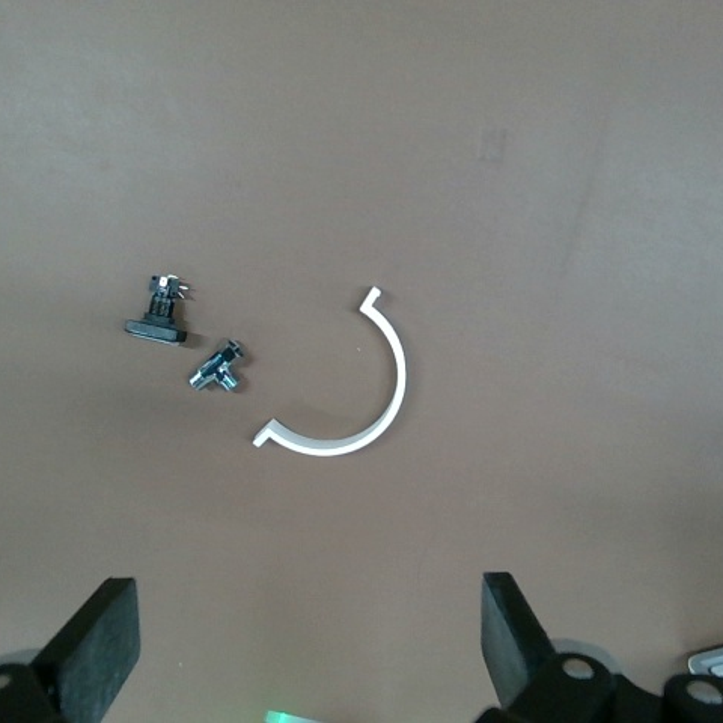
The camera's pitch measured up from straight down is 11°.
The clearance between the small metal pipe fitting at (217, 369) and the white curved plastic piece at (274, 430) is 47 millimeters.
